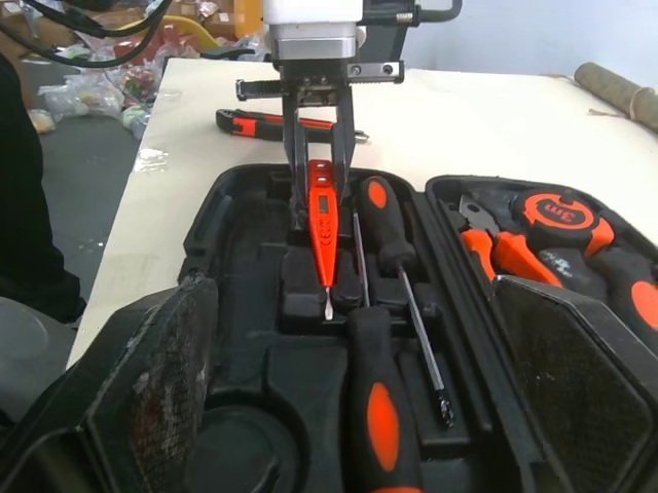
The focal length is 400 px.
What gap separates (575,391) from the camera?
68 millimetres

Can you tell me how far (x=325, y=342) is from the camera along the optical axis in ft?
0.65

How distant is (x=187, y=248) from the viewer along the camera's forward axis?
220 millimetres

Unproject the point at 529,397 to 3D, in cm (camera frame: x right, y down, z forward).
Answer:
(4.1, 3.1, 8.3)

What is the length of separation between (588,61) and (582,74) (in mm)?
94

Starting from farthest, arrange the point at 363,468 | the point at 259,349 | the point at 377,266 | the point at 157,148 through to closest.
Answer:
the point at 157,148, the point at 377,266, the point at 259,349, the point at 363,468

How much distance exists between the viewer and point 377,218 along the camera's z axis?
0.26m

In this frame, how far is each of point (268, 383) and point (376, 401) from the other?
0.05 metres

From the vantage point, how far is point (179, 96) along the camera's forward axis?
1.640 feet

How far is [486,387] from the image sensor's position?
6.89 inches

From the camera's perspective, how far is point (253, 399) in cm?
17.0

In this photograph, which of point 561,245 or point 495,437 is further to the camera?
point 561,245

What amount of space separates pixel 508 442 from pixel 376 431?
0.05 metres

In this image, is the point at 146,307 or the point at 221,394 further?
the point at 221,394

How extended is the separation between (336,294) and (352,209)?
0.09 metres

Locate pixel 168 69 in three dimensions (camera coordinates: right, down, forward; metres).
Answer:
(-0.237, -0.256, 0.579)

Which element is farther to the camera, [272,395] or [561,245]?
[561,245]

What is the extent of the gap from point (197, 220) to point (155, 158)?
16.5 centimetres

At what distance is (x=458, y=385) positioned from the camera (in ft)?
0.60

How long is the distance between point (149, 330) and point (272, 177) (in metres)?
0.25

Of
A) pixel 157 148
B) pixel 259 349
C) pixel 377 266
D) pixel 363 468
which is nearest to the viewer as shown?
pixel 363 468

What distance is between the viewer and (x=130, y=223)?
28.9 centimetres

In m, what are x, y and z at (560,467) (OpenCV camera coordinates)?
(0.041, 0.040, 0.073)
